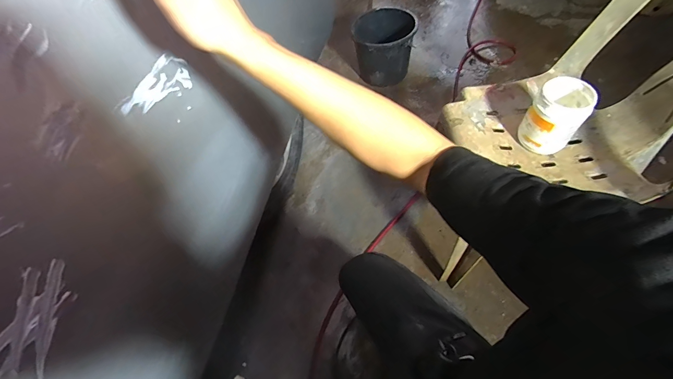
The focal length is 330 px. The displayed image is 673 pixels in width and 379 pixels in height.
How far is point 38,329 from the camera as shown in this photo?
293 millimetres

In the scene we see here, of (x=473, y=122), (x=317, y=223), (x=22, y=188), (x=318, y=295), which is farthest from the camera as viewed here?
(x=317, y=223)

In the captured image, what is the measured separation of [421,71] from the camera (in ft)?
4.82

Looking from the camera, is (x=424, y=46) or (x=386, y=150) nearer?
(x=386, y=150)

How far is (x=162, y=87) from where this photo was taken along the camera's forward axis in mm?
404

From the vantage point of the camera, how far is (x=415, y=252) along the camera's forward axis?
40.01 inches

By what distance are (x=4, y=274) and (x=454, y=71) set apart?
153.8 cm

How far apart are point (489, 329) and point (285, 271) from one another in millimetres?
602

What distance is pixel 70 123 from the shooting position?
306 millimetres

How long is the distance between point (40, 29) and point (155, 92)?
0.403 feet

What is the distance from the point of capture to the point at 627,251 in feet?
0.67

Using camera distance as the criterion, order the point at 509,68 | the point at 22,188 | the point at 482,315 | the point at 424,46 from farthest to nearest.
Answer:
the point at 424,46 → the point at 509,68 → the point at 482,315 → the point at 22,188

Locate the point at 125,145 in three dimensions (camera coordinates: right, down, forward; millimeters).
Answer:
(-237, -49, 366)

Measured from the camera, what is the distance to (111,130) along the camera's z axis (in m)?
0.35

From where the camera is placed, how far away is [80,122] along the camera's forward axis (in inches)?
12.38

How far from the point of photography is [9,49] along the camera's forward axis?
0.26m

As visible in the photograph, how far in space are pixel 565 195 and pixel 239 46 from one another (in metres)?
0.32

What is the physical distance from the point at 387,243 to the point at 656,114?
70.7 centimetres

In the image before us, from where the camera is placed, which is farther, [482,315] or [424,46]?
[424,46]

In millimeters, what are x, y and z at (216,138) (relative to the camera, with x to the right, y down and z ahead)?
(-187, -80, 507)

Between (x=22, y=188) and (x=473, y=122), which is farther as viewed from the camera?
(x=473, y=122)

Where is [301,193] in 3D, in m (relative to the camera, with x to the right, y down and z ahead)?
(-0.131, 0.015, 1.215)

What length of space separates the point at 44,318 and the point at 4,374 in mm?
45
